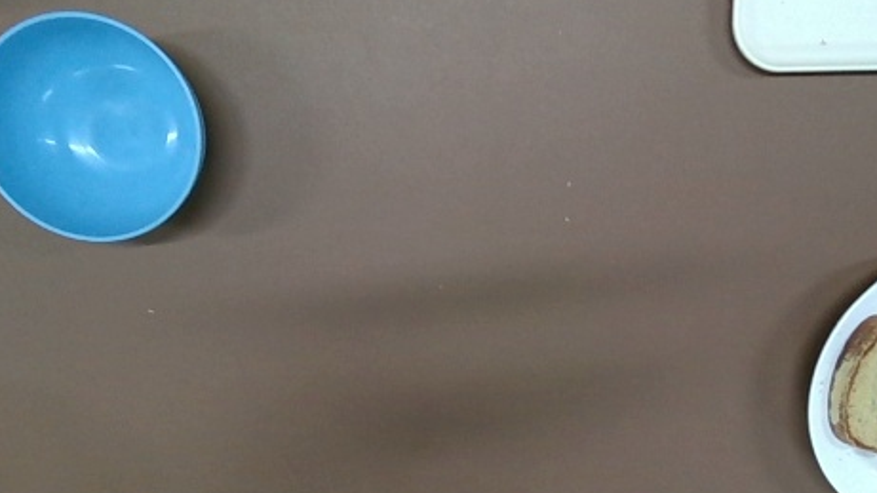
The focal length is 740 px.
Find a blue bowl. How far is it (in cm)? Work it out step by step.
Position in the image: (86, 118)
Opposite edges: (9, 202), (160, 51)
Span in pixels = sqrt((160 - 9)^2 + (202 - 51)^2) = 214 px
True span ≈ 13.2 cm
Depth = focal length * true span / span in pixels = 740 * 13.2 / 214 = 45.6 cm
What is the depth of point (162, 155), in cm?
48.7
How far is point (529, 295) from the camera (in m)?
0.54
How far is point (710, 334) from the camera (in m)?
0.55
